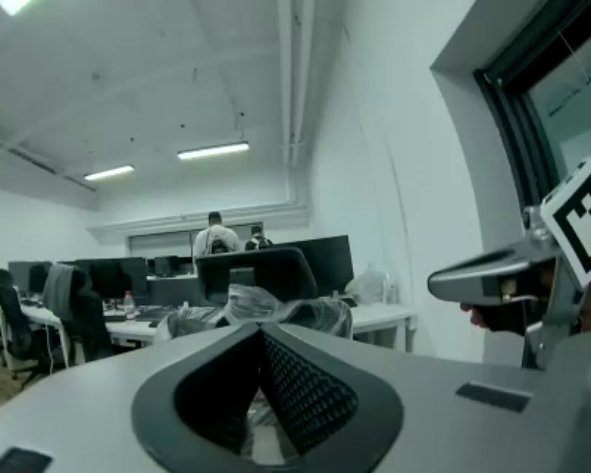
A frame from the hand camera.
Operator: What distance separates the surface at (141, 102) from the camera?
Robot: I'd say 2.41m.
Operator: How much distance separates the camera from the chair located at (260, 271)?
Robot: 0.59m or so.
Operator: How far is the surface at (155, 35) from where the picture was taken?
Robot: That's 1.52m.
